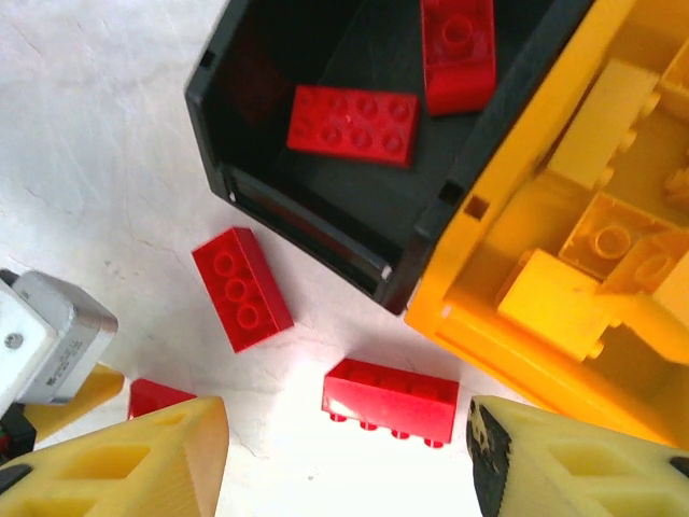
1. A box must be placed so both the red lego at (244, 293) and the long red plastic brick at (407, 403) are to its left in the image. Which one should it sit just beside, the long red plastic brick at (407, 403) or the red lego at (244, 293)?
The long red plastic brick.
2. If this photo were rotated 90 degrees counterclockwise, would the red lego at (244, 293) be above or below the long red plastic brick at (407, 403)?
Below.
